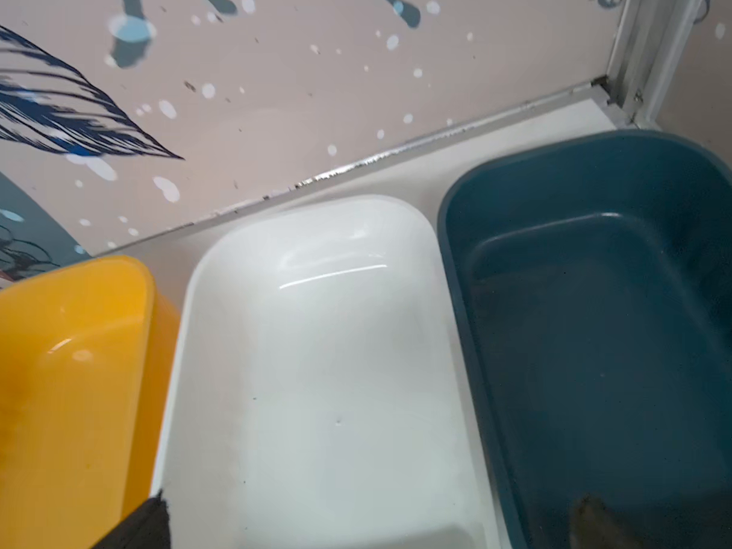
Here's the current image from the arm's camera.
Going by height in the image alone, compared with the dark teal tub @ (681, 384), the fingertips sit lower.
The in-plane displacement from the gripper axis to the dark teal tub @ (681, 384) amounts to 18.5 cm right and 7.0 cm down.
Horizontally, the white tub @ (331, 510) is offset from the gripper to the left.
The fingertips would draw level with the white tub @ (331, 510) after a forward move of 9.7 cm.
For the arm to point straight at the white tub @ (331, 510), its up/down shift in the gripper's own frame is 13.3 cm down.
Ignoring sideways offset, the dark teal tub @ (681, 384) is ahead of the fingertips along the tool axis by 12.5 cm.
